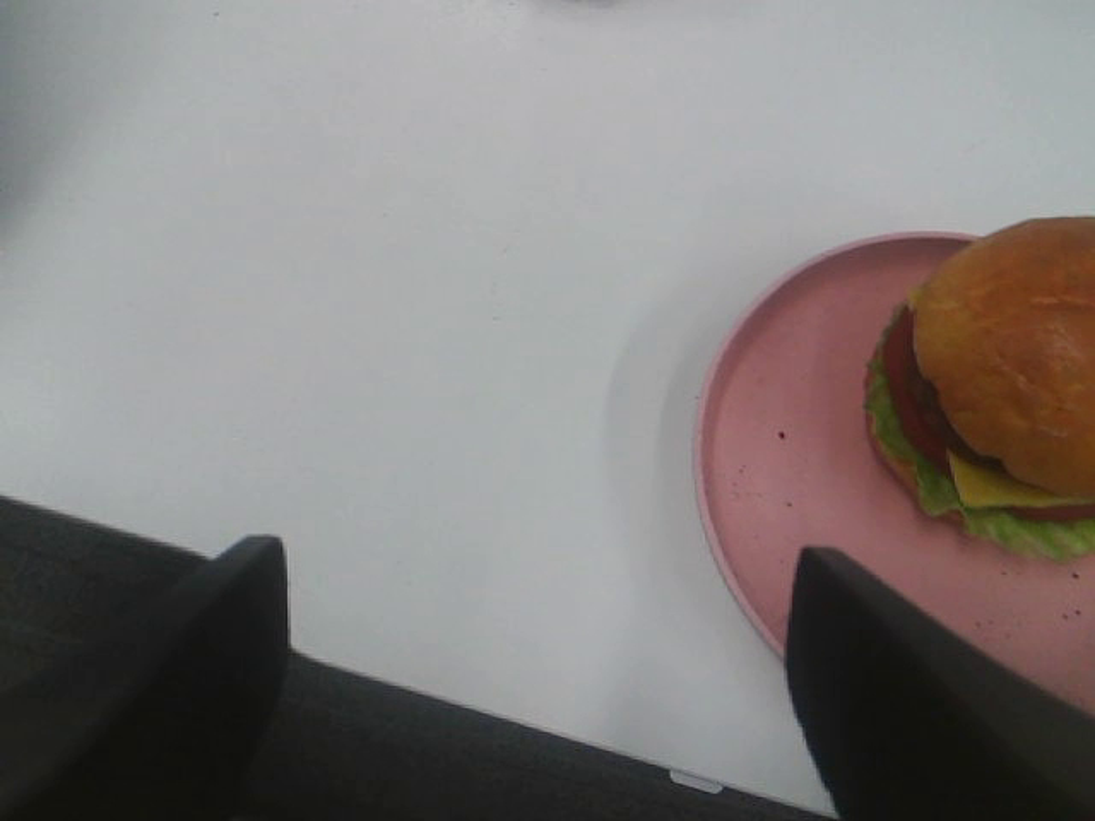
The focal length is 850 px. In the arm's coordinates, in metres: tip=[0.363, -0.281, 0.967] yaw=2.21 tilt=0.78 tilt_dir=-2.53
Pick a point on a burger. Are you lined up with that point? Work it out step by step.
Burger: pixel (1001, 366)
Where the gripper would land, going straight down: (517, 699)
Error right in the image ≈ 0.156 m
Error up in the image ≈ 0.098 m
Image right, in the arm's axes = (cos(yaw), sin(yaw)) = (cos(2.21), sin(2.21)) = (-0.597, 0.803)
Image up, in the arm's axes = (-sin(yaw), cos(yaw)) = (-0.803, -0.597)
Move = error right × image right + error up × image up = 0.156 × (-0.597, 0.803) + 0.098 × (-0.803, -0.597) = (-0.172, 0.067) m
New position = tip + move = (0.363, -0.281) + (-0.172, 0.067) = (0.191, -0.214) m
Length of the move = √((-0.172)² + 0.067²) = 0.185 m
Lined up (within 0.02 m)? 0.185 ≥ 0.02, so no
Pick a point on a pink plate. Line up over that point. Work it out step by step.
Pink plate: pixel (787, 464)
Where the gripper would land, going straight down: (517, 699)
Error right in the image ≈ 0.108 m
Error up in the image ≈ 0.088 m
Image right, in the arm's axes = (cos(yaw), sin(yaw)) = (cos(2.21), sin(2.21)) = (-0.597, 0.803)
Image up, in the arm's axes = (-sin(yaw), cos(yaw)) = (-0.803, -0.597)
Move = error right × image right + error up × image up = 0.108 × (-0.597, 0.803) + 0.088 × (-0.803, -0.597) = (-0.135, 0.034) m
New position = tip + move = (0.363, -0.281) + (-0.135, 0.034) = (0.228, -0.247) m
Length of the move = √((-0.135)² + 0.034²) = 0.139 m
Lined up to begin with (within 0.02 m)? 0.139 ≥ 0.02, so no
